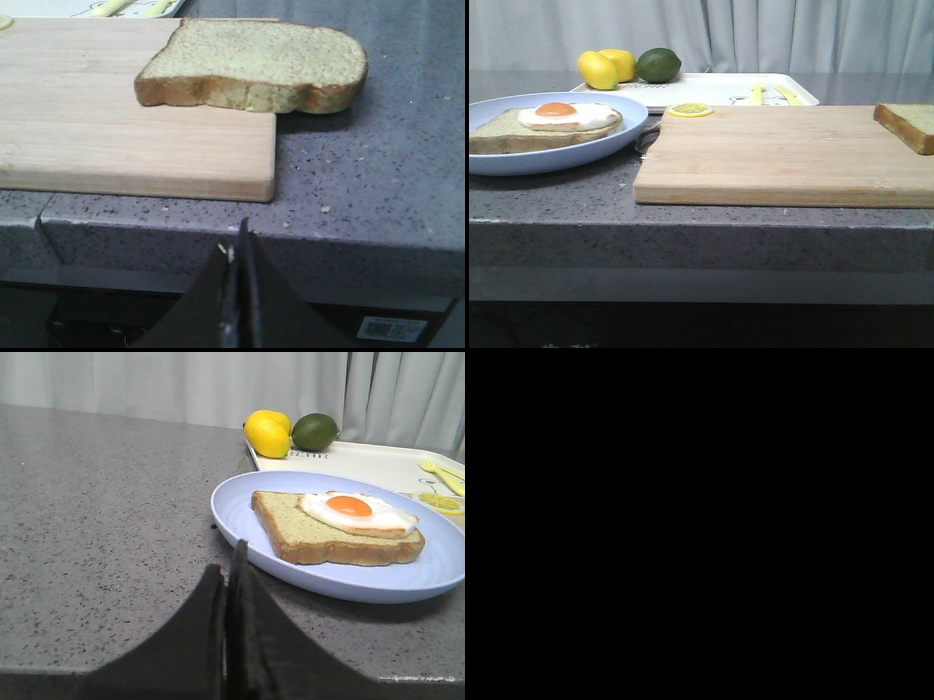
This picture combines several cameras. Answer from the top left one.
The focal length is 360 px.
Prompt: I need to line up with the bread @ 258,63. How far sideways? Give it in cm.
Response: 1.5 to the right

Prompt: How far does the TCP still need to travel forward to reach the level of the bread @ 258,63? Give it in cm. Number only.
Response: 14.4

